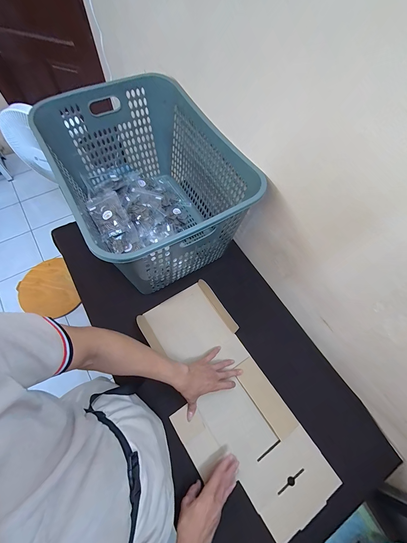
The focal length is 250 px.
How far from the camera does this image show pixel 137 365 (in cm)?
46.7

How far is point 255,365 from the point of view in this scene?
2.366 feet

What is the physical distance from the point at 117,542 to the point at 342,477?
0.561 meters

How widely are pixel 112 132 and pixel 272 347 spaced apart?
0.872 meters

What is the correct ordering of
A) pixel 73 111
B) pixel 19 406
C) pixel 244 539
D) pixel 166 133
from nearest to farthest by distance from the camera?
pixel 19 406
pixel 244 539
pixel 73 111
pixel 166 133

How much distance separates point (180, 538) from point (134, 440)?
0.213 metres

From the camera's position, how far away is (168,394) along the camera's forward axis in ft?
2.119

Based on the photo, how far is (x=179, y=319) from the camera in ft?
2.528

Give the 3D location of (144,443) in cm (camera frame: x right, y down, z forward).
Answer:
(-11.0, 31.7, 45.3)

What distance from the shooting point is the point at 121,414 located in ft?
1.515

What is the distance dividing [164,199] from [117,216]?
0.244 m

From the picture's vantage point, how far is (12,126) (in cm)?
84.2

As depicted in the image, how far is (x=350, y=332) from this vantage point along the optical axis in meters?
0.576

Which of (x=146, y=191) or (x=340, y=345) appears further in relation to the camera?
(x=146, y=191)

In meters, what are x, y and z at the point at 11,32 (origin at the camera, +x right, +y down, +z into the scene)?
(-1.008, -1.254, 1.293)

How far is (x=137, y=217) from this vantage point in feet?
2.570

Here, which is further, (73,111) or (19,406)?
(73,111)

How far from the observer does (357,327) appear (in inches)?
21.61

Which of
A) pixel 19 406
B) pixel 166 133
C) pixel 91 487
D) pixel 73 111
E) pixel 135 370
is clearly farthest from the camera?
pixel 166 133

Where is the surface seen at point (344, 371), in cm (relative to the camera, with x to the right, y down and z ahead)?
(37.4, 26.7, 65.4)

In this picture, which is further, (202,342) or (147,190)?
(147,190)

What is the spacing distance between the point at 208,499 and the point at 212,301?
0.465 m

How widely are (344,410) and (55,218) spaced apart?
7.053 ft
